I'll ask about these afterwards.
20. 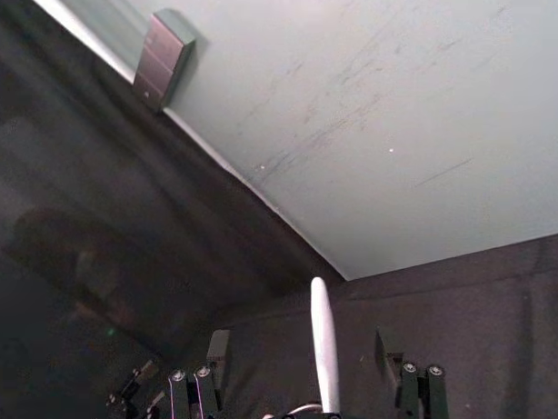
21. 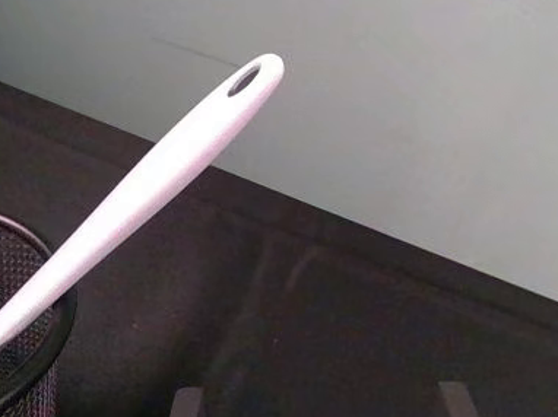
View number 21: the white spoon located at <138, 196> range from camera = 14.6 centimetres
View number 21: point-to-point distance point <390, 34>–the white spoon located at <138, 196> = 54.6 centimetres
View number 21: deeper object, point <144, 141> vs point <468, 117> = point <468, 117>
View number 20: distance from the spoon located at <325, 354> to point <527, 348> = 18.5 centimetres
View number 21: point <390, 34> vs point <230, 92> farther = point <390, 34>
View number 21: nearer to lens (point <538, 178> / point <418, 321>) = point <418, 321>
